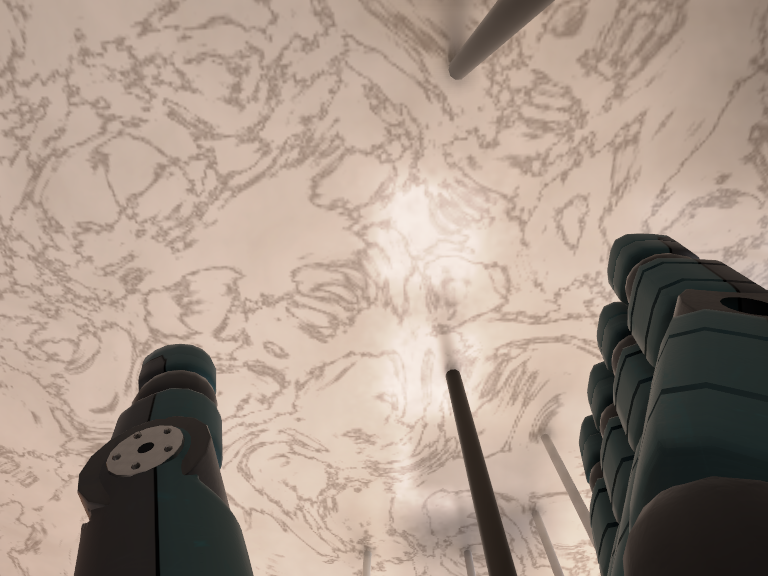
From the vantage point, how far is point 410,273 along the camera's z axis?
1163 mm

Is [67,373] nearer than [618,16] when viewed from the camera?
No

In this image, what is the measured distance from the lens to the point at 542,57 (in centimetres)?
95.6

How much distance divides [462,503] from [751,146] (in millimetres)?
1432

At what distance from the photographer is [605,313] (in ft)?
0.517

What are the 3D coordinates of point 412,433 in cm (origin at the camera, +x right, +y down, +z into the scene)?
(10.0, 50.9, 137.4)

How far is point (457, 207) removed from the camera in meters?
1.090

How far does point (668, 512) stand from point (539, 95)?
3.702 feet

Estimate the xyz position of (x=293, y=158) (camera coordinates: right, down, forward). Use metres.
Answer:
(-0.243, -0.348, 1.053)

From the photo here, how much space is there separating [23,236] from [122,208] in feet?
1.065

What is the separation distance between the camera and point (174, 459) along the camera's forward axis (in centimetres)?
10.3

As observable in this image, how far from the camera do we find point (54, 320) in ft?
4.087

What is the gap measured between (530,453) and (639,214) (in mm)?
869

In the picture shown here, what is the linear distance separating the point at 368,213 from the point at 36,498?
1.719 m

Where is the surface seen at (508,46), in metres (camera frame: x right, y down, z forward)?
(0.301, -0.584, 0.950)

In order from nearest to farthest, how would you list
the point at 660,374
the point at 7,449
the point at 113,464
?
the point at 660,374, the point at 113,464, the point at 7,449

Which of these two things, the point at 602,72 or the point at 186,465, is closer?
the point at 186,465

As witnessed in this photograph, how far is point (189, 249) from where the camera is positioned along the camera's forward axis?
115.1cm

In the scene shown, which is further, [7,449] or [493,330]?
[7,449]

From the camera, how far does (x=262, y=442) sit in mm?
1404

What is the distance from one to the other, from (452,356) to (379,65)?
0.855 m

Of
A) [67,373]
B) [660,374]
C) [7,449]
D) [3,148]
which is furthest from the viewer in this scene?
[7,449]

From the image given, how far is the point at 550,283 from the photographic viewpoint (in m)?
1.164
